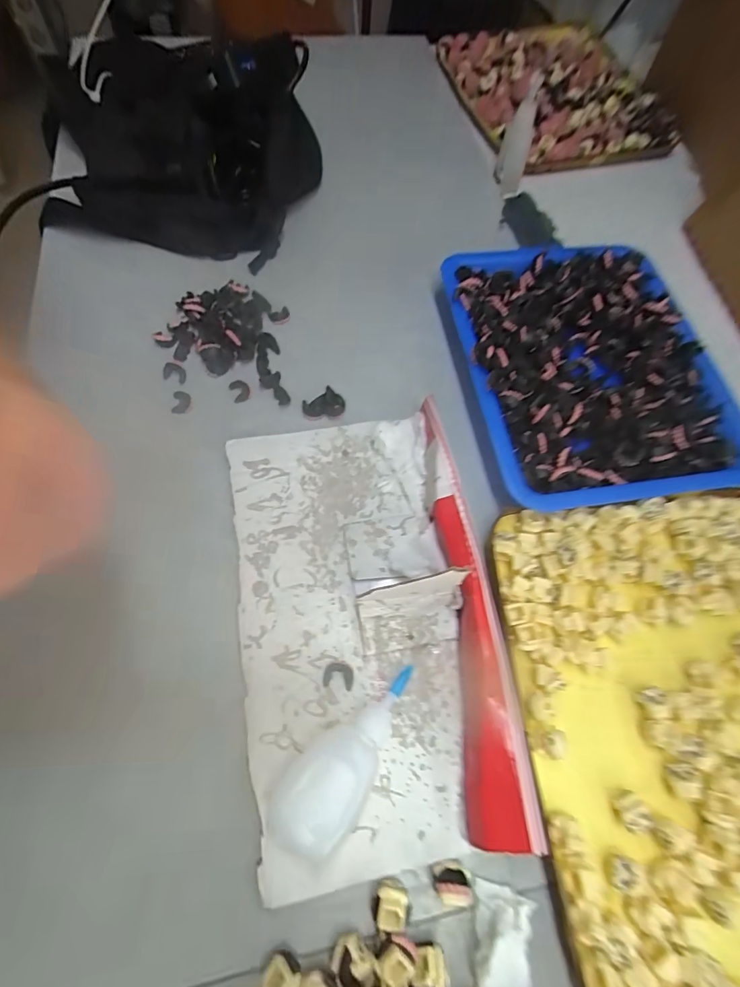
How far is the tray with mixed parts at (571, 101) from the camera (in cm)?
50.2
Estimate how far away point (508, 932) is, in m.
0.189
